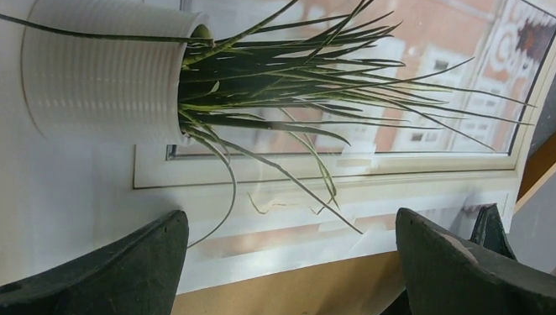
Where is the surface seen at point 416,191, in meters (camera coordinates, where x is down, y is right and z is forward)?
(0.023, 0.093, 0.238)

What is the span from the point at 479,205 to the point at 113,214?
262 mm

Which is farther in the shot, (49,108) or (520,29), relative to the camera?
(520,29)

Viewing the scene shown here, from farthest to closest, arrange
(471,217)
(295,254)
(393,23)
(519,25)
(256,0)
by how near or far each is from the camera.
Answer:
(471,217), (519,25), (295,254), (393,23), (256,0)

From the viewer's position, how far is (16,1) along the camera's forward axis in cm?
9.9

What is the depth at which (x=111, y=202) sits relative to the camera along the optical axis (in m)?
0.13

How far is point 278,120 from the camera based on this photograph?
0.515 feet

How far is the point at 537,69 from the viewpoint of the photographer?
25.6cm

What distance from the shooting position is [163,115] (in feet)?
0.38

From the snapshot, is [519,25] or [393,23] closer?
[393,23]

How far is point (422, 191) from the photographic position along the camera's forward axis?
0.792 ft

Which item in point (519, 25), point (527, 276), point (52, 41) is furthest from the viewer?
point (519, 25)

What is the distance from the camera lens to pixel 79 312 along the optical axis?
75mm

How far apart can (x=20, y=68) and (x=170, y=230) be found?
6.6 centimetres

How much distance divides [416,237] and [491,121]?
17.7 centimetres

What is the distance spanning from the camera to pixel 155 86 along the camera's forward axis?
112mm

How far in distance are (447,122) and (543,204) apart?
283 mm

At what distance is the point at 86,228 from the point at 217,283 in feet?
0.23

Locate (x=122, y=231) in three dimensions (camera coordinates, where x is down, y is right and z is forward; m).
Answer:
(0.029, -0.060, 0.141)

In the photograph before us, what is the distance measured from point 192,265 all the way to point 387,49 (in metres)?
0.14

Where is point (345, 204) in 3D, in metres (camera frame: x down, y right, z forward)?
(0.027, 0.039, 0.206)

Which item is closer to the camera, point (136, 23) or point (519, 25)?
point (136, 23)

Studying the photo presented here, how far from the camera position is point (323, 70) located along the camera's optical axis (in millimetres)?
159
